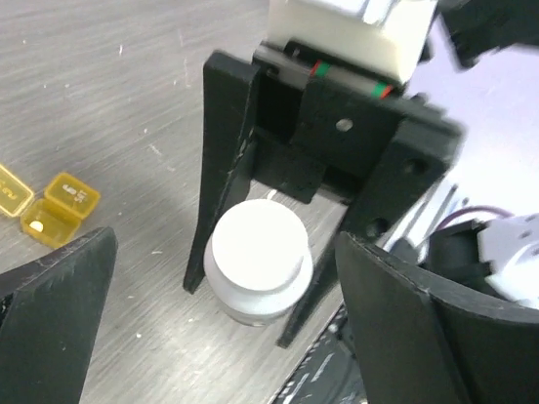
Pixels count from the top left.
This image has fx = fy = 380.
width (the bottle at <257, 252>): 1.8 inches
